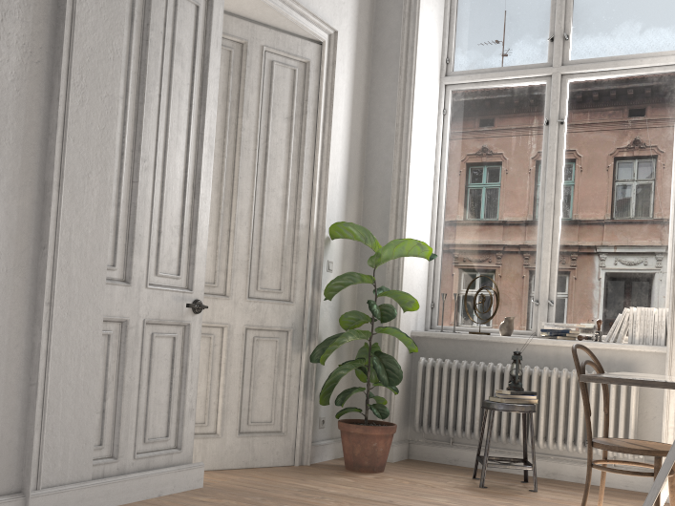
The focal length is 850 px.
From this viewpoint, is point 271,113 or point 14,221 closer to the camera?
point 14,221

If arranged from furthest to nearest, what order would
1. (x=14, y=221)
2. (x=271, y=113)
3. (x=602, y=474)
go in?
(x=271, y=113), (x=602, y=474), (x=14, y=221)

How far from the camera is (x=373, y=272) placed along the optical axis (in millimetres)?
5638

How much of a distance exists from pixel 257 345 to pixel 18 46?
248 centimetres

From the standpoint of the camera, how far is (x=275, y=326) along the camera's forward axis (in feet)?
17.8

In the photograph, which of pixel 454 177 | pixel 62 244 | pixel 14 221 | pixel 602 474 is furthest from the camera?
pixel 454 177

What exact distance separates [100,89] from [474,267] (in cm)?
333

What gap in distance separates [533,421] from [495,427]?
26 centimetres

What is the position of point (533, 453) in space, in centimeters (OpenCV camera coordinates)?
(120, 123, 516)

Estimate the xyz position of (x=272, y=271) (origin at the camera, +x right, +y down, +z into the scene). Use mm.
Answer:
(-419, 121, 5460)

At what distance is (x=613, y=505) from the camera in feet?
15.9

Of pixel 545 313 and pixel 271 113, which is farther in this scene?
pixel 545 313

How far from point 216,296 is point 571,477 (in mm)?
2647

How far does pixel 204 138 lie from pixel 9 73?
1329 mm

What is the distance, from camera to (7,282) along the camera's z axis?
345 centimetres

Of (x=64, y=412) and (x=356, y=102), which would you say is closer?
(x=64, y=412)

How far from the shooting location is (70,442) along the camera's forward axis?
12.3ft

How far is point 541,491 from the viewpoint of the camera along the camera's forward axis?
16.9 ft

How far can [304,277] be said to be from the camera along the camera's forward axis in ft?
18.3

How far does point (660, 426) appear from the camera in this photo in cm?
539

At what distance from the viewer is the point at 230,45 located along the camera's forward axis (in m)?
5.32

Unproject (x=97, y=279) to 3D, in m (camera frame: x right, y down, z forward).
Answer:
(-1.11, 0.12, 3.90)

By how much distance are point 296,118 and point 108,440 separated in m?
2.53
